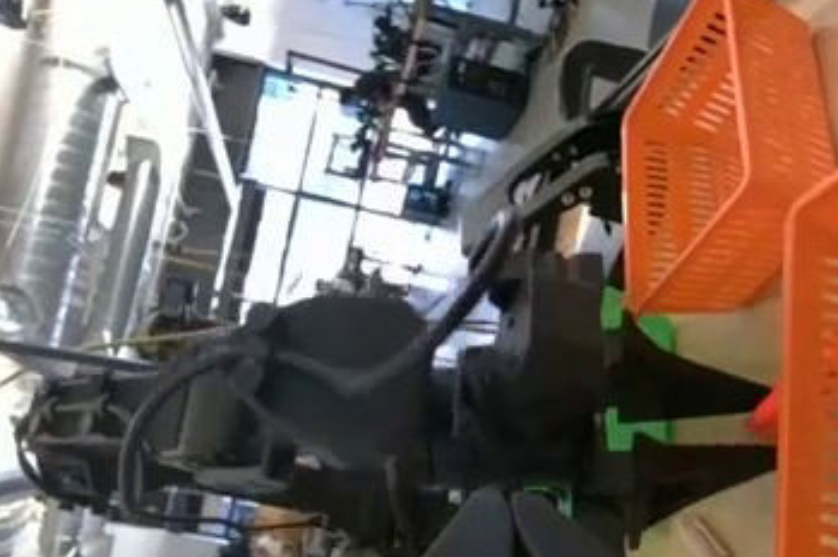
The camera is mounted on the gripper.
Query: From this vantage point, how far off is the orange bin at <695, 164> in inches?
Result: 18.1 inches
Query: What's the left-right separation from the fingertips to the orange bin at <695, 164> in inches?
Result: right 5.5 inches
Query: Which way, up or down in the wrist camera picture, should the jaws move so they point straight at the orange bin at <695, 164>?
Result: up
